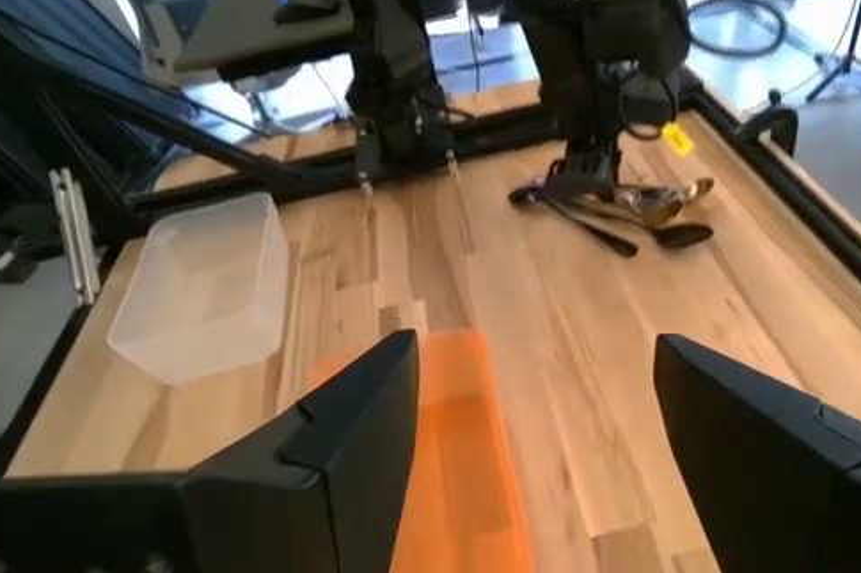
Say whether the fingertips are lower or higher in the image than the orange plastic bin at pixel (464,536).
higher

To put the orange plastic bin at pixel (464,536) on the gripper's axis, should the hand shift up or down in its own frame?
down

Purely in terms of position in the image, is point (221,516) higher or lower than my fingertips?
lower

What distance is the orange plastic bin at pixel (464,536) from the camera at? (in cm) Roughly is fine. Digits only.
37

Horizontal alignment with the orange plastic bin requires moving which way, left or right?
left

